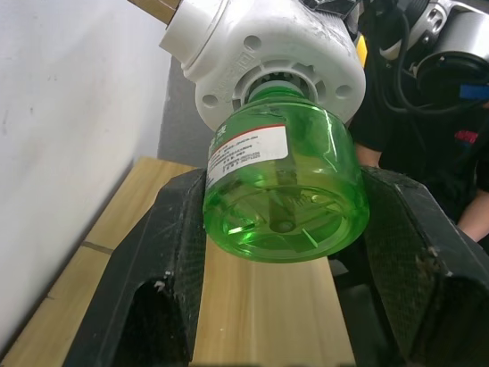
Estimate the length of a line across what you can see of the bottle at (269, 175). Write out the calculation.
Actual size ≈ 3.7 cm
Opposite edges: (207, 175), (360, 175)
Apparent size = 360 − 207 = 153 px
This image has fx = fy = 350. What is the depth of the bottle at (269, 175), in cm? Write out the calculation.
Distance from the camera = focal length × actual size / apparent size = 350 × 3.7 / 153 = 8.5 cm
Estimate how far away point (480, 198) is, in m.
0.88
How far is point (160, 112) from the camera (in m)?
0.71
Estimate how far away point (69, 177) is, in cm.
34.2
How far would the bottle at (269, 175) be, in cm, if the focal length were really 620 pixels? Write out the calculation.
Distance from the camera = focal length × actual size / apparent size = 620 × 3.7 / 153 = 15.0 cm
